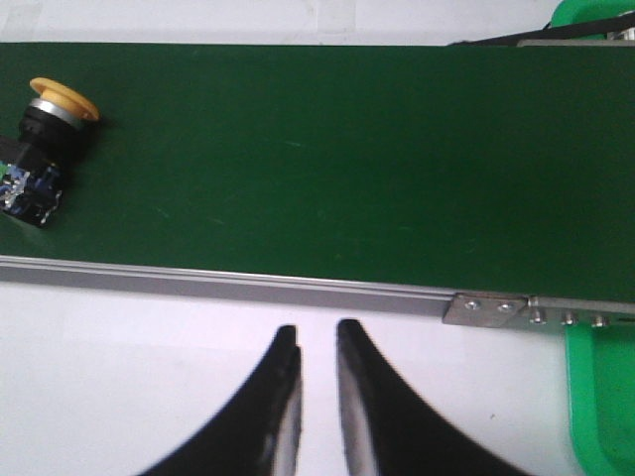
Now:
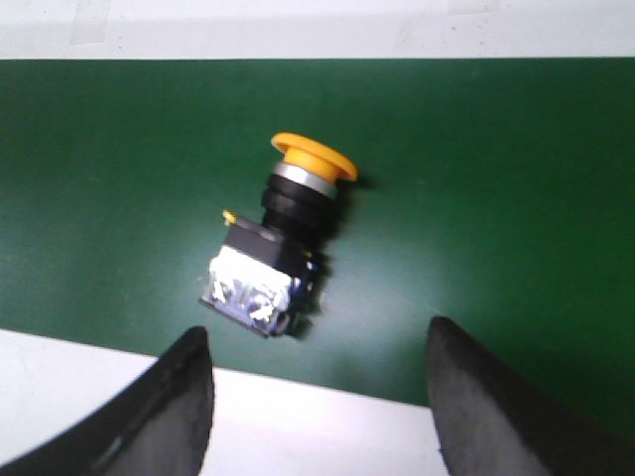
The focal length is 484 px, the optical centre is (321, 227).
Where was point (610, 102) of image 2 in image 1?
[410, 85]
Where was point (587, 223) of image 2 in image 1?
[392, 163]
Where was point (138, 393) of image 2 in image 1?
on the gripper
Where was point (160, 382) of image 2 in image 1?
on the gripper
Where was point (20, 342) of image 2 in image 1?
out of view
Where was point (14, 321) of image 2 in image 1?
out of view
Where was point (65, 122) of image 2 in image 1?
out of view
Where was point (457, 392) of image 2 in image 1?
on the gripper
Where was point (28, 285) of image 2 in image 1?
out of view
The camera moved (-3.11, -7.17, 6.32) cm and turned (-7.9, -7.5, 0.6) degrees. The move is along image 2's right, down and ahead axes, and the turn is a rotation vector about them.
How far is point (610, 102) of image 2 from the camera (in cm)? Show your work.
Match in image 1: (410, 85)
Lens distortion: small
With the camera's turn undone = (410, 85) rotated by (7.9, 7.5, -0.6) degrees = (482, 1)
Disparity in x = 482 - 610 = -128 px
Pixels from centre = 482 - 321 = 161 px
Depth = (focal length · move right - pixels from centre · move ahead) / disparity = (484 · (-3.11) - 161 · 6.32) / (-128) = (-1505.24 - 1017.52) / (-128) = -2522.76 / (-128) = 19.7 cm
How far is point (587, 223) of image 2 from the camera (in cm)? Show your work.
Match in image 1: (392, 163)
Lens distortion: small
With the camera's turn undone = (392, 163) rotated by (7.9, 7.5, -0.6) degrees = (460, 89)
Disparity in y = 89 - 223 = -134 px
Pixels from centre = 89 - 227 = -138 px
Depth = (focal length · move down - pixels from centre · move ahead) / disparity = (484 · (-7.17) - (-138) · 6.32) / (-134) = (-3470.28 - (-872.16)) / (-134) = -2598.12 / (-134) = 19.4 cm
